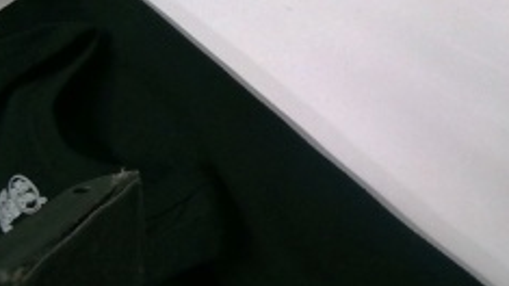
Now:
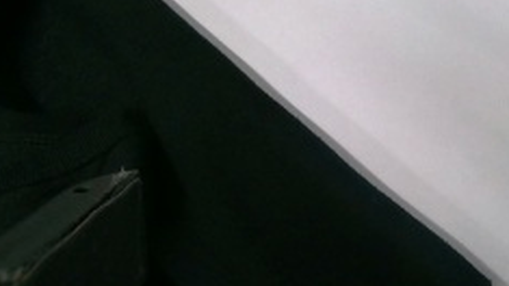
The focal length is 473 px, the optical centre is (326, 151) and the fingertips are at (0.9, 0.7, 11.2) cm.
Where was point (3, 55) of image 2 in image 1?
[83, 112]
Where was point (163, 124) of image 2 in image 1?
[229, 175]
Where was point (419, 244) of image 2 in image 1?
[449, 276]
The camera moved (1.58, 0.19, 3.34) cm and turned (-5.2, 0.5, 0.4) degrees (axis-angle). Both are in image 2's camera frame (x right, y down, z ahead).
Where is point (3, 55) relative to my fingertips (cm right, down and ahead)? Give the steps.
In image 1: (83, 112)
Lens distortion: small
With the camera's turn undone = (83, 112) rotated by (5.2, -0.5, -0.4) degrees = (74, 70)
Disparity in x = 74 − 3 = 71 px
Pixels from centre = 74 − 326 = -252 px
Depth = (focal length × move right − pixels from centre × move ahead) / disparity = (473 × 1.58 − (-252) × 3.34) / 71 = (747.34 − (-841.68)) / 71 = 1589.02 / 71 = 22.4 cm
Right of the camera ≈ -15.5 cm
Down from the camera ≈ -4.6 cm
From the fingertips = (right, down, depth) − fingertips = (-15.5, -4.6, 22.4) − (0.9, 0.7, 11.2) = (-16.4, -5.3, 11.2) cm
Would closing now pinch that exact spot? no
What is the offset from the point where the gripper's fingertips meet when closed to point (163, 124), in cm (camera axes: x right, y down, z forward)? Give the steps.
In image 1: (229, 175)
Lens distortion: small
With the camera's turn undone = (229, 175) rotated by (5.2, -0.5, -0.4) degrees = (225, 133)
Disparity in x = 225 − 163 = 62 px
Pixels from centre = 225 − 326 = -101 px
Depth = (focal length × move right − pixels from centre × move ahead) / disparity = (473 × 1.58 − (-101) × 3.34) / 62 = (747.34 − (-337.34)) / 62 = 1084.68 / 62 = 17.5 cm
Right of the camera = (x − centre x) × depth / focal length = (163 − 326) × 17.5 / 473 = -6.0 cm
Down from the camera = (y − centre y) × depth / focal length = (124 − 151) × 17.5 / 473 = -1.0 cm
From the fingertips = (right, down, depth) − fingertips = (-6.0, -1.0, 17.5) − (0.9, 0.7, 11.2) = (-6.9, -1.7, 6.3) cm
Would closing now pinch that exact spot? no
